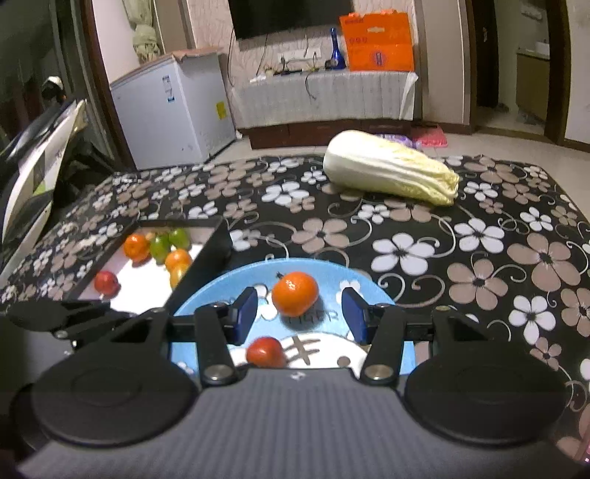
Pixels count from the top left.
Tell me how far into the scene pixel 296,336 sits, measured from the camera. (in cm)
Pixel 296,336 has a depth from the camera of 22.2 centimetres.
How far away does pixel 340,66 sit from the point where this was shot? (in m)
Along the camera's viewing axis, pixel 340,66 is 1.650 metres out.
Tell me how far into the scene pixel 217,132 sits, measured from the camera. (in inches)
Seen from the camera, pixel 217,132 lies at a depth of 79.6 inches.
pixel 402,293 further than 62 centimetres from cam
nope
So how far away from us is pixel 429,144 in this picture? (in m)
Looking through the camera, pixel 429,144 is about 1.581 metres away.
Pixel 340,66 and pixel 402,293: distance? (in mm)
The distance from pixel 340,66 to pixel 402,293 is 1838 millimetres.
